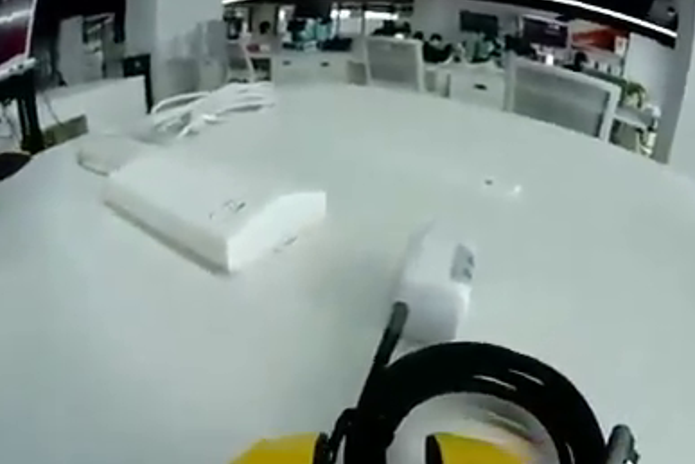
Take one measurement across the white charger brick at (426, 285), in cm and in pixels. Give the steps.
Physical size ≈ 3.2 cm
Opposite edges: (400, 279), (469, 297)
Size in pixels = √((469 - 400)² + (297 - 279)²) = 71 px
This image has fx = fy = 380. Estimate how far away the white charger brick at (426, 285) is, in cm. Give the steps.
Depth = focal length · physical size / size in pixels = 380 · 3.2 / 71 = 17.1 cm
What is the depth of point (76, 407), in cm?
12.9
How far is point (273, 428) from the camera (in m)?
0.14
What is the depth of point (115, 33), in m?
3.33
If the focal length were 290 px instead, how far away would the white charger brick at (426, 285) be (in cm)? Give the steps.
Depth = focal length · physical size / size in pixels = 290 · 3.2 / 71 = 13.1 cm
